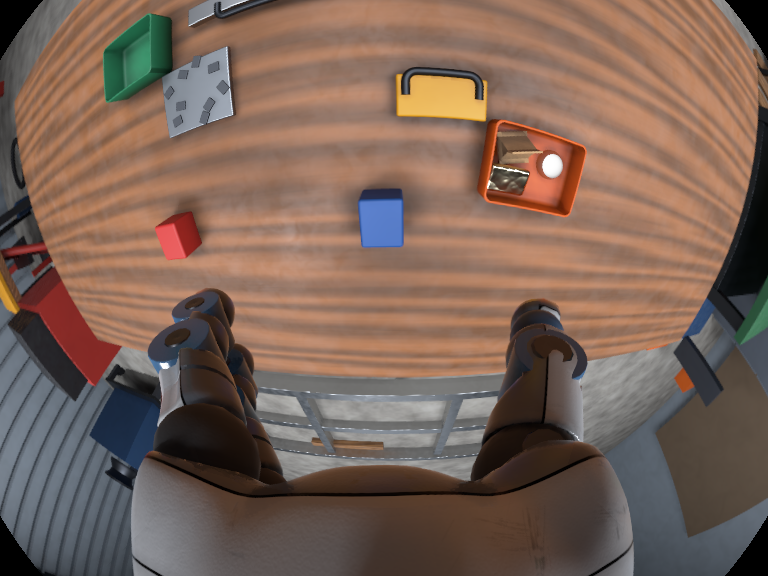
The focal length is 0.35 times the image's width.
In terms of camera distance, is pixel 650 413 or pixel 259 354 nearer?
pixel 259 354

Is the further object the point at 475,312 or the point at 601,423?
the point at 601,423

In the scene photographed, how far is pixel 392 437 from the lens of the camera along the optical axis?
263.6cm

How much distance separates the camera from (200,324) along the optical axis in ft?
0.232

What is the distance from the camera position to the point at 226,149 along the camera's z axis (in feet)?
0.928

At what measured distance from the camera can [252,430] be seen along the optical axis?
7.3 centimetres

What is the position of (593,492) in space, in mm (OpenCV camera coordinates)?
(33, 32, 24)

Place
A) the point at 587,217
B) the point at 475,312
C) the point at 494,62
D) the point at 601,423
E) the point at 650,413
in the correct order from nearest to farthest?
the point at 494,62 → the point at 587,217 → the point at 475,312 → the point at 601,423 → the point at 650,413

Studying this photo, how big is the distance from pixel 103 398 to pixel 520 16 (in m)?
6.679

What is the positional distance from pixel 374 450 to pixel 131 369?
3.463 metres

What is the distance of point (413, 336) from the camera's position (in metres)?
0.467

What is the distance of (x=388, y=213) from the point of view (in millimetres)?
287

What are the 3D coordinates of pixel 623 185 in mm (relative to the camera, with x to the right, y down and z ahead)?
(371, -159, 278)

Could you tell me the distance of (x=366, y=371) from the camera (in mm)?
533

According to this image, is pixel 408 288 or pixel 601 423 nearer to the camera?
pixel 408 288

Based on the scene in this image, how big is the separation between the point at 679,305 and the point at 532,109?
0.695 meters

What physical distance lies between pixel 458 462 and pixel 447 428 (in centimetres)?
165.7

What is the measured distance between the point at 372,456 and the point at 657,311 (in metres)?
3.119

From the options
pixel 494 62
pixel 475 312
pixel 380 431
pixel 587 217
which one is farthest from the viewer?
pixel 380 431

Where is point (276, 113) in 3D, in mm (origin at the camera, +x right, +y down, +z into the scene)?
(-130, -211, 260)

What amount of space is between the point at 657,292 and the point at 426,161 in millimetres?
607

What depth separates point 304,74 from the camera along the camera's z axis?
0.765 ft

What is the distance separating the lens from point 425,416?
2.314 meters
